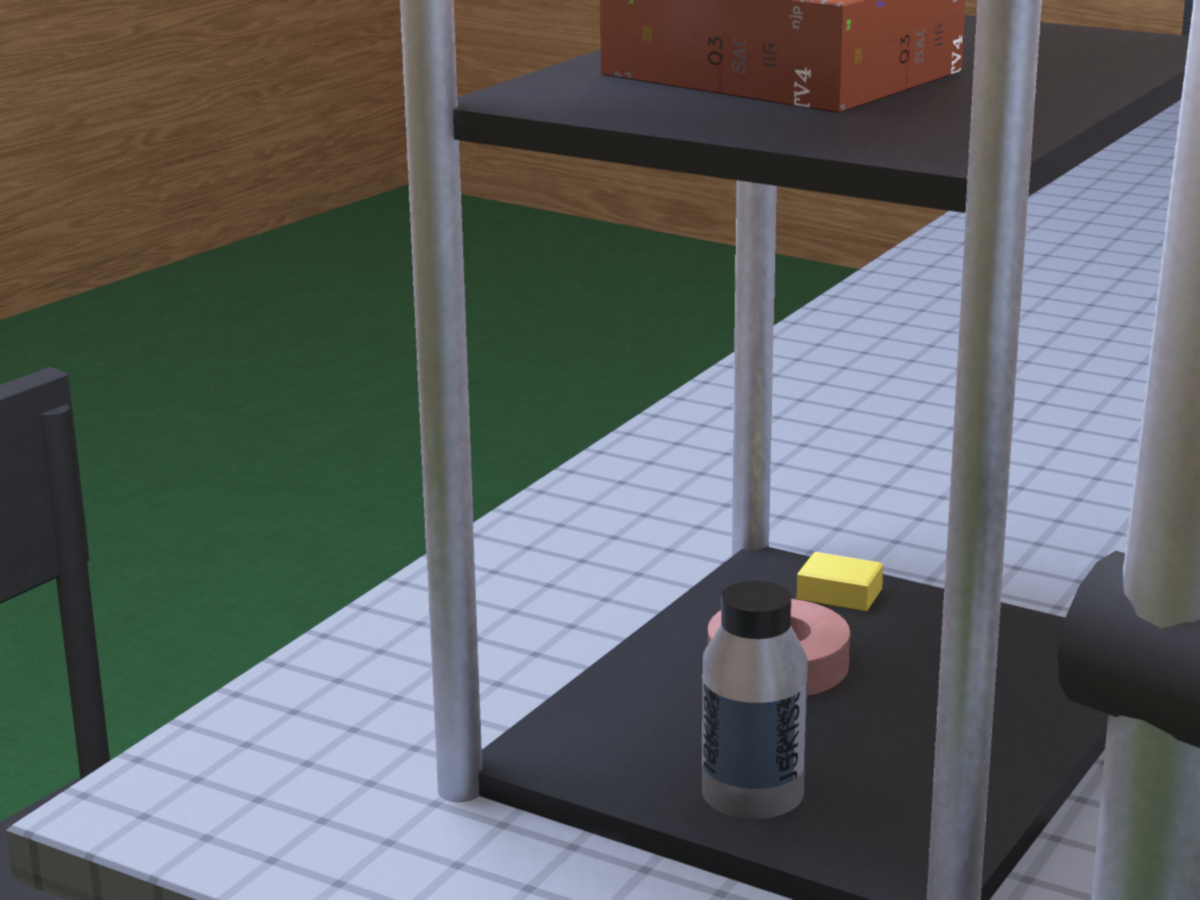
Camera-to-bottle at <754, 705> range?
about 34.9 inches
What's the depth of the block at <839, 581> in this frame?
about 42.9 inches
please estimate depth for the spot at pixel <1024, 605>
about 44.2 inches
